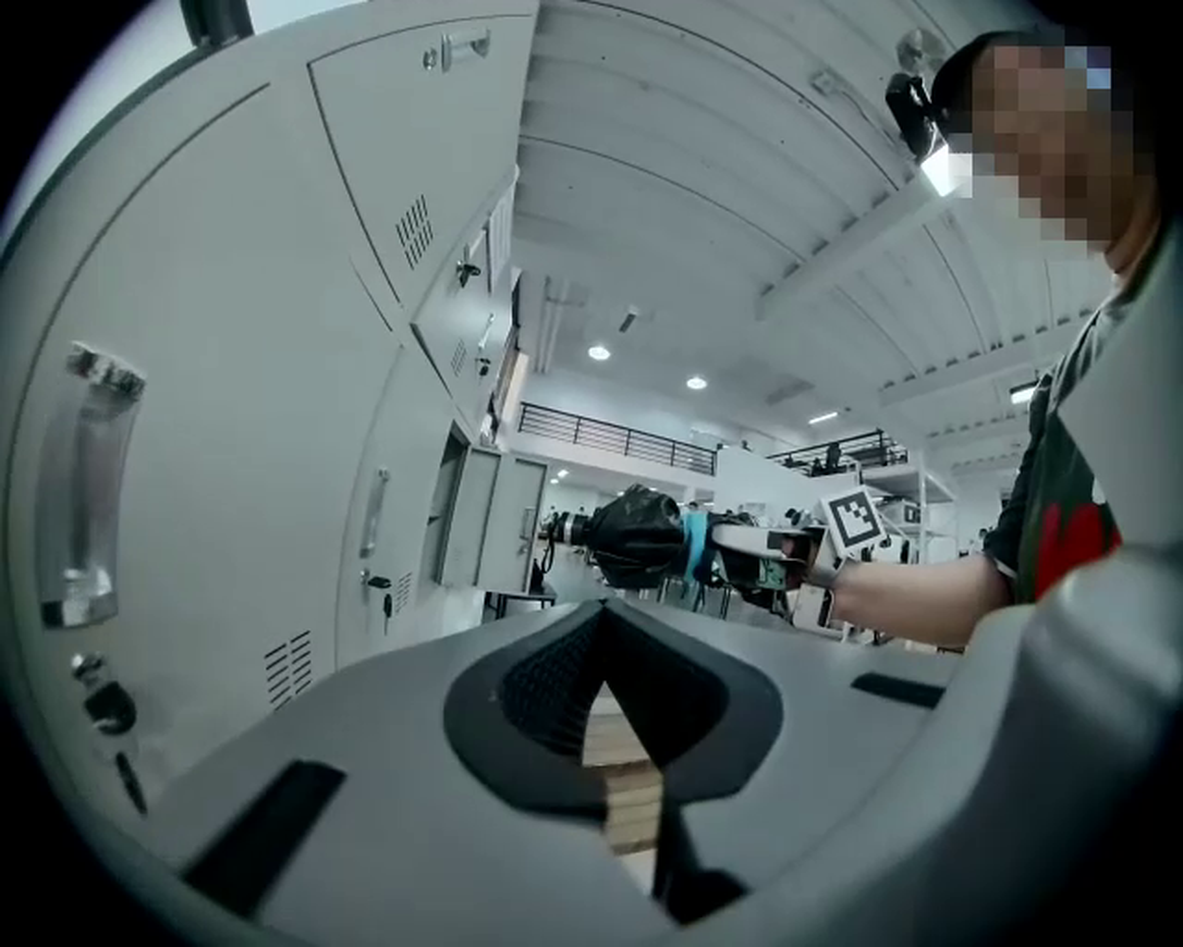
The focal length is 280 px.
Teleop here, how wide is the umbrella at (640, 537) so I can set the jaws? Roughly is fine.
12 centimeters.

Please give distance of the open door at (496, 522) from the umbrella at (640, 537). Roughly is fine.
61 centimeters.

